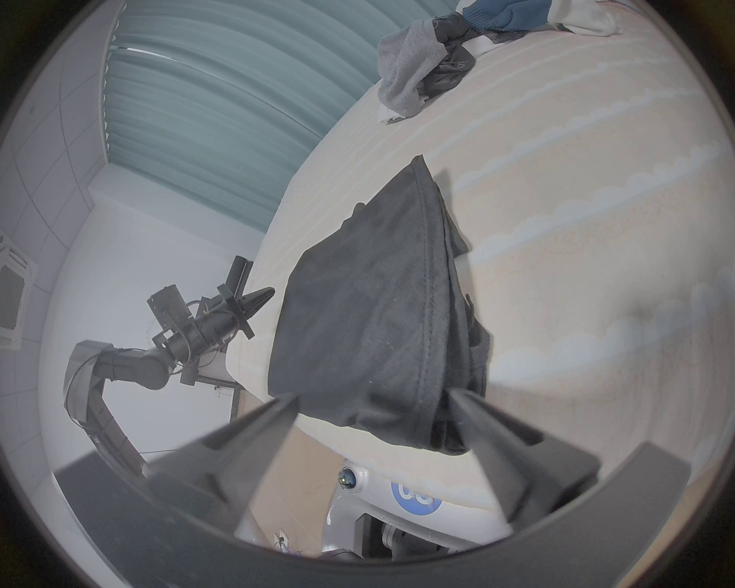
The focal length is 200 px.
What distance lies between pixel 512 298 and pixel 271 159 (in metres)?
2.094

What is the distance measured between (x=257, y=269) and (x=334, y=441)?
2.996 feet

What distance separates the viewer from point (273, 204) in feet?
6.615

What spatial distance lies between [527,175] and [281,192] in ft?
7.426

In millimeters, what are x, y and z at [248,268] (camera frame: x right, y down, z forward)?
(-1525, -337, 2302)

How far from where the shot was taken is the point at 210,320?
0.261 m

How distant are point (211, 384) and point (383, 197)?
2940 millimetres

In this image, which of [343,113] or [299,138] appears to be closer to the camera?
[343,113]

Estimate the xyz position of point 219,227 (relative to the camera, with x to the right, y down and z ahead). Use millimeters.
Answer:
(-1863, -845, 2081)

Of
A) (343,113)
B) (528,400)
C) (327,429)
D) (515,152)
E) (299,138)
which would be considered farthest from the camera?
(299,138)

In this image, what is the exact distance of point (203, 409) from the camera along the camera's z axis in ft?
5.996

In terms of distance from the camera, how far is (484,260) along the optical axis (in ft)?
0.387

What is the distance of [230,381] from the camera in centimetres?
203.1

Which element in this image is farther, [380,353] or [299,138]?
[299,138]

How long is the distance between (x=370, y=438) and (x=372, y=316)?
0.322 ft

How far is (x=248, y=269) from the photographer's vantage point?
229.8 centimetres

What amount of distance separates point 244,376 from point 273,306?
244 mm

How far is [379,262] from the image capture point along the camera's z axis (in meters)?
0.172

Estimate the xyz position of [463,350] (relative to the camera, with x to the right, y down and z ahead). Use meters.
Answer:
(0.053, 0.031, 0.101)

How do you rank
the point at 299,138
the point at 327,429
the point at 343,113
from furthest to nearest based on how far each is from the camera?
the point at 299,138
the point at 343,113
the point at 327,429

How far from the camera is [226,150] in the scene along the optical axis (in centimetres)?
134.3

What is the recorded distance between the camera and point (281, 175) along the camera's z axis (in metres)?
1.660

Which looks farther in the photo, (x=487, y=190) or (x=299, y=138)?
(x=299, y=138)
